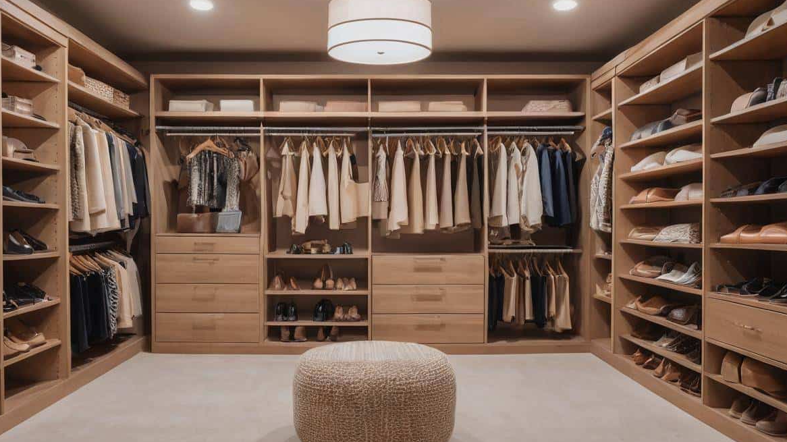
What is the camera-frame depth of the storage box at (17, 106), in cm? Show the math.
Edges: (1, 101), (33, 108)
True size across the line of sight ≈ 18.3 cm
Size in the image = √((33 − 1)² + (108 − 101)²) = 33 px
Focal length ≈ 530 px
Depth = focal length × true size / size in the image = 530 × 18.3 / 33 = 293.9 cm
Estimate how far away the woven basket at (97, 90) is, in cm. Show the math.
Edges: (83, 81), (113, 96)
True size across the line of sight ≈ 24.0 cm
Size in the image = √((113 − 83)² + (96 − 81)²) = 34 px
Depth = focal length × true size / size in the image = 530 × 24.0 / 34 = 374.1 cm
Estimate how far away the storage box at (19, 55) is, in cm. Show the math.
Edges: (1, 47), (36, 63)
True size across the line of sight ≈ 21.0 cm
Size in the image = √((36 − 1)² + (63 − 47)²) = 38 px
Depth = focal length × true size / size in the image = 530 × 21.0 / 38 = 292.9 cm
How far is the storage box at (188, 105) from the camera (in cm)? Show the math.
Edges: (168, 106), (214, 106)
True size across the line of sight ≈ 37.5 cm
Size in the image = 214 − 168 = 46 px
Depth = focal length × true size / size in the image = 530 × 37.5 / 46 = 432.1 cm
